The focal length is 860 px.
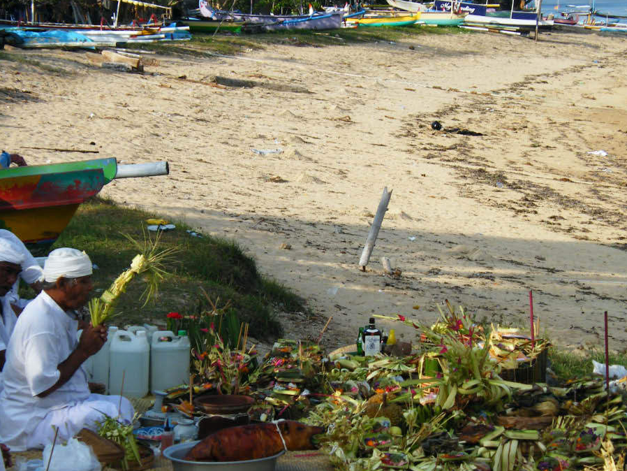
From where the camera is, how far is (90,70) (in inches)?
733

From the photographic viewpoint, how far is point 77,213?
31.1 ft

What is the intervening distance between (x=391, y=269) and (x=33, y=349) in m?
5.97

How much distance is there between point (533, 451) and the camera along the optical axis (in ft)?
15.2

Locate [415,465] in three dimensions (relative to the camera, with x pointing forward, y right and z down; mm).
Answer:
(4570, 542, 1218)

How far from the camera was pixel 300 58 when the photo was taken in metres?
25.4

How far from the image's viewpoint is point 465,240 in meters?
11.4

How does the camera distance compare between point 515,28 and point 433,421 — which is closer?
point 433,421

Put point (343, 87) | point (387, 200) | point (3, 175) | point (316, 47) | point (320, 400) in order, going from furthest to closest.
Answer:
point (316, 47)
point (343, 87)
point (387, 200)
point (3, 175)
point (320, 400)

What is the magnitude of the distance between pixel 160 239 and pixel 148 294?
2.13 meters

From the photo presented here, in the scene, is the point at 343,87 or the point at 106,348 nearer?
the point at 106,348

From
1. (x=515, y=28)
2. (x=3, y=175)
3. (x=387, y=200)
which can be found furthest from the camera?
(x=515, y=28)

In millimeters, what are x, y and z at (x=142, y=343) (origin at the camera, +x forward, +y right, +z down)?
(5580, -1104, 695)

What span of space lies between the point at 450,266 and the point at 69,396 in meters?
6.49

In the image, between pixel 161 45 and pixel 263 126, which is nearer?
pixel 263 126

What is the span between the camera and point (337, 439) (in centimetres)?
481

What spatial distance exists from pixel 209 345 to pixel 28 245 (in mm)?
2739

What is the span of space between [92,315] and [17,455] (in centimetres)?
84

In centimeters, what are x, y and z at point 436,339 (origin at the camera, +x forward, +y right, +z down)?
(555, 79, 67)

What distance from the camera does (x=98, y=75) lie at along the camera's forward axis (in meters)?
18.4

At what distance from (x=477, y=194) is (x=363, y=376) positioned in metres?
8.50

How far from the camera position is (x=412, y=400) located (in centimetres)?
510

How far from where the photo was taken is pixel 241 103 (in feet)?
59.5
